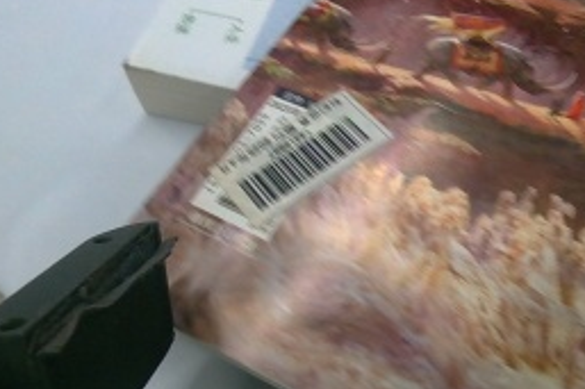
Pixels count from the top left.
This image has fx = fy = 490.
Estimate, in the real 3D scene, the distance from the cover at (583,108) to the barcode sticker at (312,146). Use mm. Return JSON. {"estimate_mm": 68}
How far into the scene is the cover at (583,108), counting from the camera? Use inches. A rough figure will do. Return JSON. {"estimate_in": 5}
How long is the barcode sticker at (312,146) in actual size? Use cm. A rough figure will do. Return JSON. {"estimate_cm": 4}
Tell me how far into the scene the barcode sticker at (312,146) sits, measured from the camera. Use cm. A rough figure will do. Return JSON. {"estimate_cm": 12}
